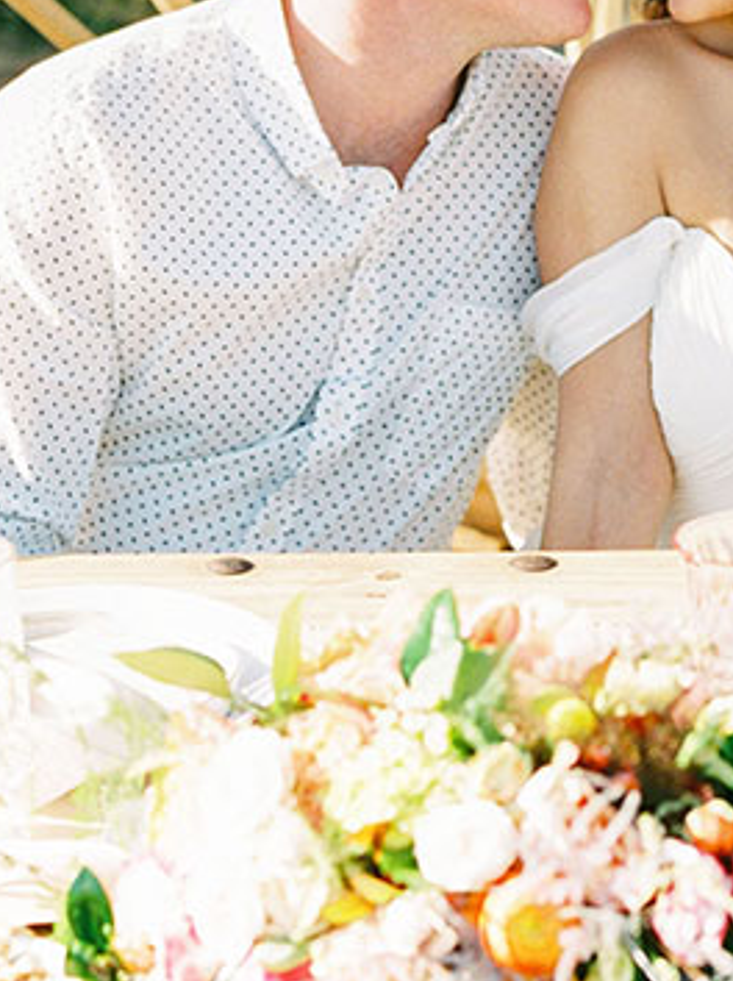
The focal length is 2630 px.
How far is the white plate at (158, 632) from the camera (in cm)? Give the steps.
Endpoints: (23, 604), (272, 658)
Physical span ≈ 14.1 cm
Span in pixels = sqrt((272 - 23)^2 + (658 - 604)^2) = 255 px
Depth = focal length * physical span / span in pixels = 2630 * 14.1 / 255 = 145.4 cm
